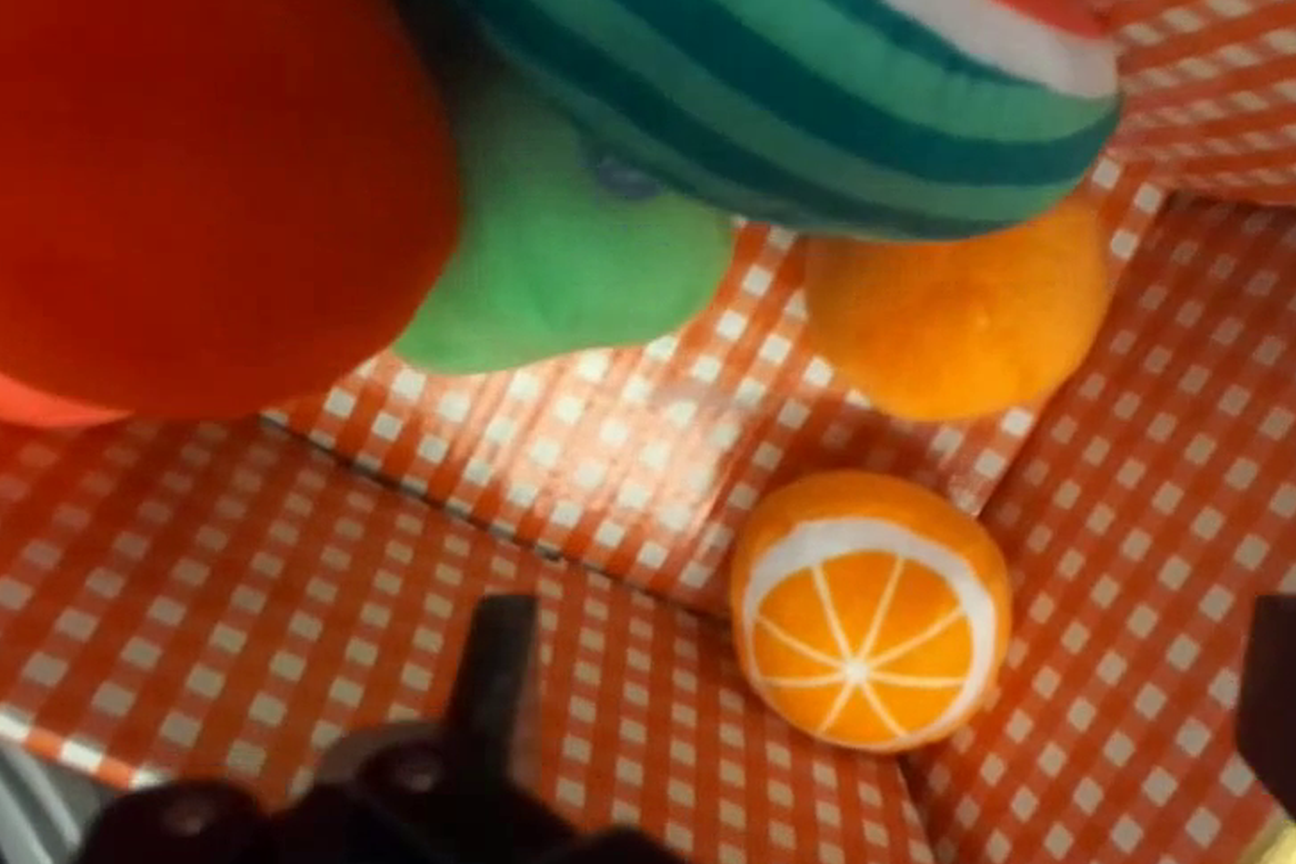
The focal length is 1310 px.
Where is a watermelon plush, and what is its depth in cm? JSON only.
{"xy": [737, 38], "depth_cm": 16.9}
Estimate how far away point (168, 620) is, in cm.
21.3
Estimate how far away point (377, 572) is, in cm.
25.2
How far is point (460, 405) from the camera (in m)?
0.277
